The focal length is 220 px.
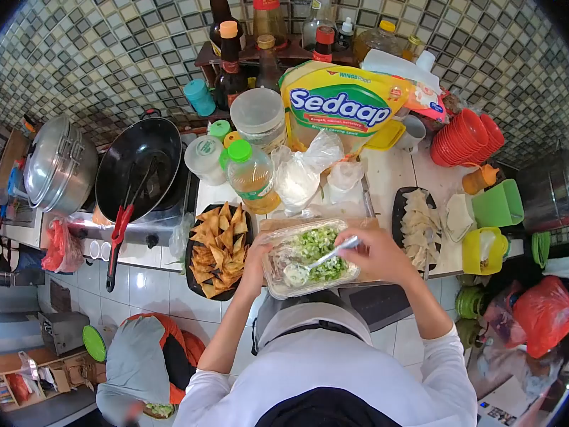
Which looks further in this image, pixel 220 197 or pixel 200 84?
pixel 220 197

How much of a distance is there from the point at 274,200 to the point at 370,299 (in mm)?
1161

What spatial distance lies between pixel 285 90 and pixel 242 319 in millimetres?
396

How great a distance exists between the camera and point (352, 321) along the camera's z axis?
434mm

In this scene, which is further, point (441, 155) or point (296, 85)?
point (441, 155)

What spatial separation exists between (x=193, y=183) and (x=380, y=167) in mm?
551

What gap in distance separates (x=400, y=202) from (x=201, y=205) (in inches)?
19.78

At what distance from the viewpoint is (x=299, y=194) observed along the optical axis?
430mm

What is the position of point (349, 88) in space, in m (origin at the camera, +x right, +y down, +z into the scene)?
(0.100, -0.192, 0.286)

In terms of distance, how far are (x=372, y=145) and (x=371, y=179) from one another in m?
0.10

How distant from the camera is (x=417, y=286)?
26.7 centimetres

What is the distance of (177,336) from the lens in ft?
3.31

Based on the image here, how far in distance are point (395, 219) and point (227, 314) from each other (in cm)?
43.2

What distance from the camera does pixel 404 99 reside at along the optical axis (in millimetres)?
283

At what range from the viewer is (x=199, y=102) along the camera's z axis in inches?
15.97

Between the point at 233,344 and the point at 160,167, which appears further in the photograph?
the point at 160,167

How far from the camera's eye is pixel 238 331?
13.58 inches

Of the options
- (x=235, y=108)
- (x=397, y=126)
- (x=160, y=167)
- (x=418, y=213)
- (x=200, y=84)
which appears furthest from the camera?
(x=160, y=167)

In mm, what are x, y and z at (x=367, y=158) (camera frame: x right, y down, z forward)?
(220, -147, 536)

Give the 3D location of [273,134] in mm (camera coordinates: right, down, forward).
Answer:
(-19, -135, 358)

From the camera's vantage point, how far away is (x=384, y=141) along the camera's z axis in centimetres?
49.6

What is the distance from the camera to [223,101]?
17.36 inches

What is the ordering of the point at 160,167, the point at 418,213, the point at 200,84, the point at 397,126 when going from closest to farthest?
the point at 200,84
the point at 397,126
the point at 418,213
the point at 160,167
